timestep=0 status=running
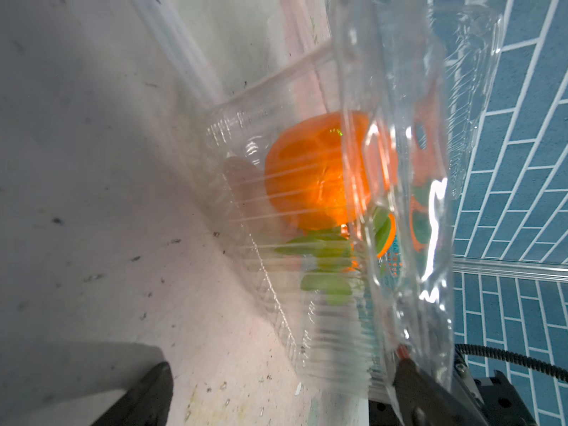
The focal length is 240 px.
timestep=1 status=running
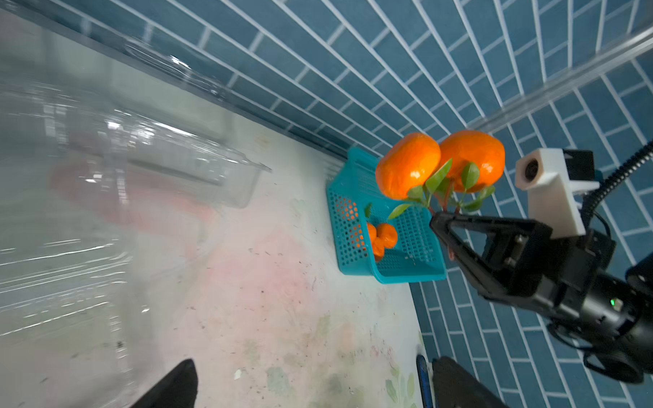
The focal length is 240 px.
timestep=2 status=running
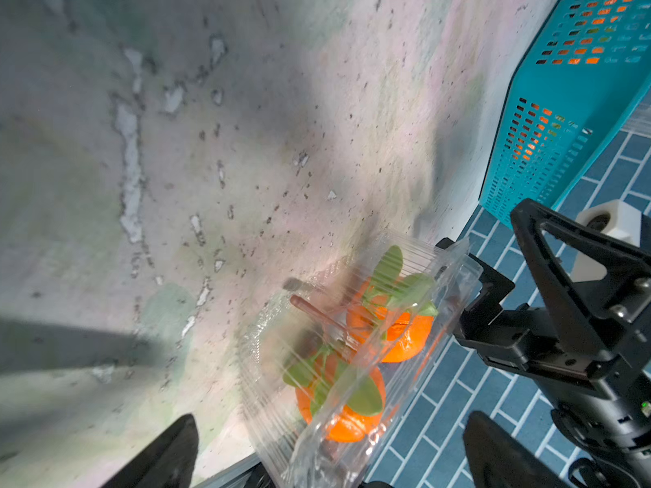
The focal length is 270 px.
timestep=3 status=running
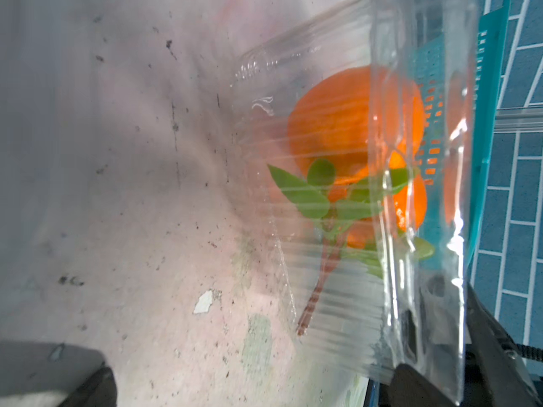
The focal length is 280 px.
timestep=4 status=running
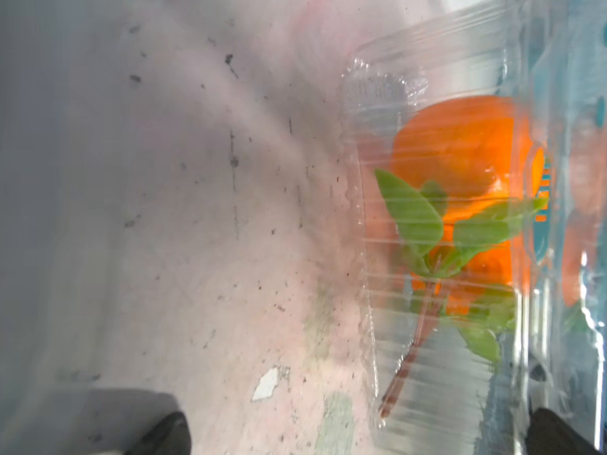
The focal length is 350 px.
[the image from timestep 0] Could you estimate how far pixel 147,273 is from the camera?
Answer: 3.4 inches.
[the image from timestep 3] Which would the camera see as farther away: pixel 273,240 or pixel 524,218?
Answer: Pixel 524,218.
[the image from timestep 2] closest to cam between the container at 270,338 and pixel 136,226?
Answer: Pixel 136,226.
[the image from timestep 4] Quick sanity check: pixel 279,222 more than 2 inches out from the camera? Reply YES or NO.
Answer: YES.
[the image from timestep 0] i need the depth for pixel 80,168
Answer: 2.8 inches.
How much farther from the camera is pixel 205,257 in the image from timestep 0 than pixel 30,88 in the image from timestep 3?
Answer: 1.6 inches.
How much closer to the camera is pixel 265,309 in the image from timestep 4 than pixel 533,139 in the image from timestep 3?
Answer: 19.2 inches.
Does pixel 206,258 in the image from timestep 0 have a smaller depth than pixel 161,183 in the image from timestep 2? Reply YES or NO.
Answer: NO.
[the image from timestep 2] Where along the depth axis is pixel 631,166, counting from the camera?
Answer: 21.4 inches.
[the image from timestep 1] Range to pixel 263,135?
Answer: 19.0 inches.
